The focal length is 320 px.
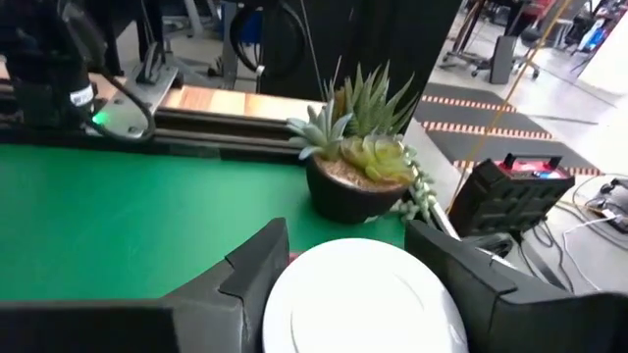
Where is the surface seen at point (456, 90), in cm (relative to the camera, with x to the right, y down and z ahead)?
(147.3, -92.8, 338.5)

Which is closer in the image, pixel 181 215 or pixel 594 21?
pixel 181 215

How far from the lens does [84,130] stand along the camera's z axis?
1.015ft

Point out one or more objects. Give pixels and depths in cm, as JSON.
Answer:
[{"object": "white-capped jar", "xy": [362, 293], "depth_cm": 7.9}]

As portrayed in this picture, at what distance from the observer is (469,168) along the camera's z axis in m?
2.163

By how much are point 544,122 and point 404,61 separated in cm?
211.5

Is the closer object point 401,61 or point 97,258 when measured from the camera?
point 97,258

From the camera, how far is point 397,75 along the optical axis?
191.2cm

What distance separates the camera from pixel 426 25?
67.52 inches

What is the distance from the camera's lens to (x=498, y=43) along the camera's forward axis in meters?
3.621

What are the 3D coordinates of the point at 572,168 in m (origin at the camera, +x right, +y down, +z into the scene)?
(1.969, -0.074, 2.446)

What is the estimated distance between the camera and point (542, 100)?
3.632 m

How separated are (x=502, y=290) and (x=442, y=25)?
194.7cm

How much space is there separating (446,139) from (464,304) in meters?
2.547

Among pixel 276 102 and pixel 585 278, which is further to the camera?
pixel 585 278

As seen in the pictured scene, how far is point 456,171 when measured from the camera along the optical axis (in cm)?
208.5

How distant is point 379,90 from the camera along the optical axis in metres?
0.295

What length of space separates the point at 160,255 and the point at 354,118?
0.194 metres
